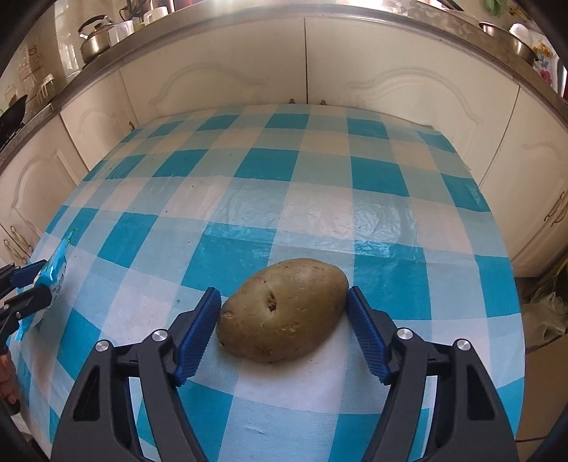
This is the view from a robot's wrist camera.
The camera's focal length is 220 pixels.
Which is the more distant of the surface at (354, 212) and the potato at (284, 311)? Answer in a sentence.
Of the surface at (354, 212) and the potato at (284, 311), the one sitting further away is the surface at (354, 212).
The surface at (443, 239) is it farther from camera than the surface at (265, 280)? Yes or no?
yes
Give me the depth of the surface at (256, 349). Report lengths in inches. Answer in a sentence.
The surface at (256, 349) sits 3.8 in from the camera.
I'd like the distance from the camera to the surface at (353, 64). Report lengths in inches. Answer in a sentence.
The scene depth at the surface at (353, 64) is 9.7 in.
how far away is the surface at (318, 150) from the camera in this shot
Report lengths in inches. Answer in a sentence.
The camera is separated from the surface at (318, 150) by 8.9 in.
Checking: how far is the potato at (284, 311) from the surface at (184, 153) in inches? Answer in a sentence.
The straight-line distance between the potato at (284, 311) and the surface at (184, 153) is 9.4 in.
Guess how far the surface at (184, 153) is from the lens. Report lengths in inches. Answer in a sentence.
Measured from the camera, the surface at (184, 153) is 9.6 in away.
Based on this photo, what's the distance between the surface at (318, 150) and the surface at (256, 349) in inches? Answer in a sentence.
The segment joining the surface at (318, 150) and the surface at (256, 349) has a length of 8.0 in.
